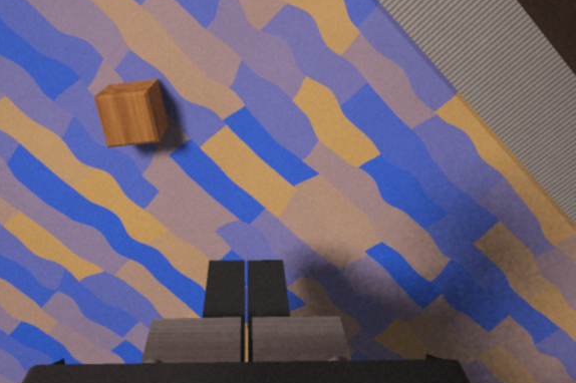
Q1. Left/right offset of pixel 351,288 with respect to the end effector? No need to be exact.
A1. 2 inches right

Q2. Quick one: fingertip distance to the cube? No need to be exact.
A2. 3 inches

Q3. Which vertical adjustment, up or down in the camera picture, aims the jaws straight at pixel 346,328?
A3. Down

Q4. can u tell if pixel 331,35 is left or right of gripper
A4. Right

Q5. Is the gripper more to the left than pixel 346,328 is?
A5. Yep

